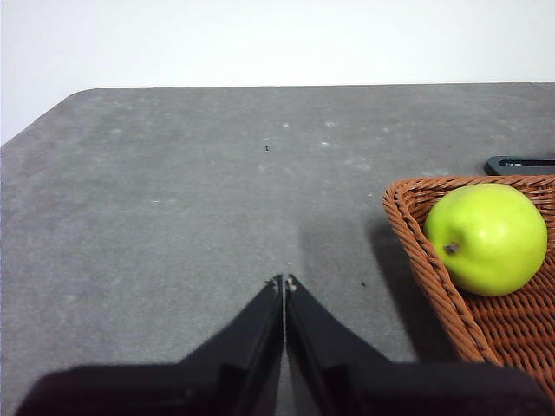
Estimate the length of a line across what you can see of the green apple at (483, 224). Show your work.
Real size ≈ 7.0 cm
Edge pixels: (461, 187), (519, 287)
Size in pixels = √((519 − 461)² + (287 − 187)²) = 116 px
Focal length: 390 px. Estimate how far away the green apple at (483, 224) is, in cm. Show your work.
Depth = focal length × real size / size in pixels = 390 × 7.0 / 116 = 23.5 cm
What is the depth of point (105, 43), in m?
0.682
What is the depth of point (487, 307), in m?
0.258
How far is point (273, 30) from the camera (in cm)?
68.7
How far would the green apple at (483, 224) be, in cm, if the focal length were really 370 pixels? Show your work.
Depth = focal length × real size / size in pixels = 370 × 7.0 / 116 = 22.3 cm
